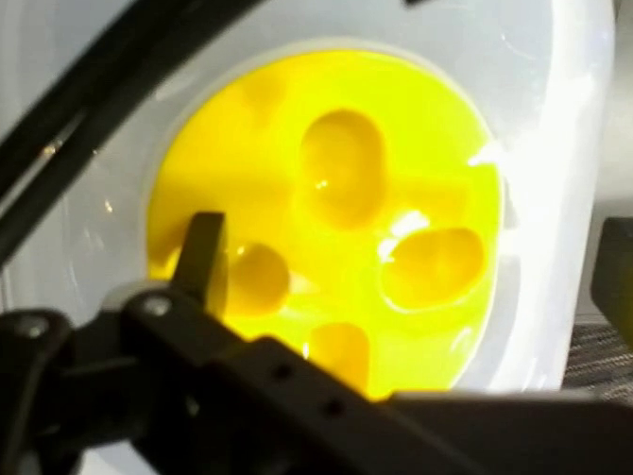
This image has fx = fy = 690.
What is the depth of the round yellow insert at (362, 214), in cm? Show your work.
Actual size: about 8.8 cm
Opposite edges: (181, 128), (492, 276)
Apparent size = sqrt((492 - 181)^2 + (276 - 128)^2) = 344 px
Distance from the camera = focal length * actual size / apparent size = 690 * 8.8 / 344 = 17.7 cm
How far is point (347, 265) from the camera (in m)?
0.173
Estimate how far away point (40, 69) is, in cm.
23.2
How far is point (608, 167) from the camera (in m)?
1.333
